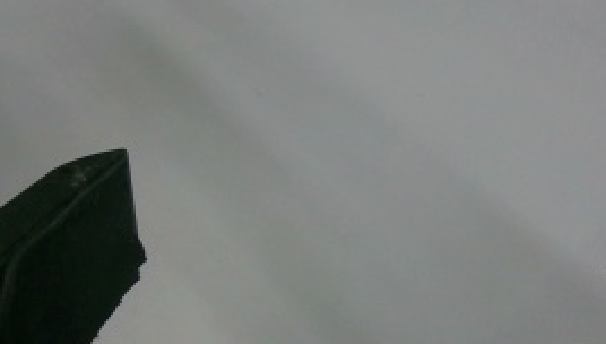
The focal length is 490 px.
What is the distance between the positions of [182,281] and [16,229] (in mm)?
161

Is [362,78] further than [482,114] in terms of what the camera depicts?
Yes

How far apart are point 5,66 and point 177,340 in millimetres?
230

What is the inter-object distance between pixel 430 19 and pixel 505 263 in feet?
0.535

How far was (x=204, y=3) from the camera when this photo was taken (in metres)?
0.336

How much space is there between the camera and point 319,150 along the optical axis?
0.817ft

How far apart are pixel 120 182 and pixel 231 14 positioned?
0.267 metres

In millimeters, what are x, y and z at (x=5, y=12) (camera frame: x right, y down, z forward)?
(-217, -117, 362)

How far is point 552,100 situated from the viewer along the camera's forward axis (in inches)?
9.68

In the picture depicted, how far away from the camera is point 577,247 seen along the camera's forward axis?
7.90 inches

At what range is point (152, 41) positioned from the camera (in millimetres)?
319

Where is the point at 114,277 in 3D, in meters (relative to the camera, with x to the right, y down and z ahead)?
(-0.029, 0.016, 0.080)

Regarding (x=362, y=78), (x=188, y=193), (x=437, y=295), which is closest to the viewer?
(x=437, y=295)

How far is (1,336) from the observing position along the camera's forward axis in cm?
5.8

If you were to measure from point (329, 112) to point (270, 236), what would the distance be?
0.078 meters

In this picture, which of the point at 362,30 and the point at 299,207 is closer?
the point at 299,207

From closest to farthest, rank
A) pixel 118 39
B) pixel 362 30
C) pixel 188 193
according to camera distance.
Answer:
pixel 188 193, pixel 362 30, pixel 118 39

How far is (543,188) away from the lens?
21.8cm

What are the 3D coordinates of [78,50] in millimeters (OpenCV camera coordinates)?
(-147, -80, 324)

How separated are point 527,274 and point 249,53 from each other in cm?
19.7

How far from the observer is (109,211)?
0.078 meters

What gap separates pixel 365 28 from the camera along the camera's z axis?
0.980 ft

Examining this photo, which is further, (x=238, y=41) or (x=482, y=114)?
(x=238, y=41)
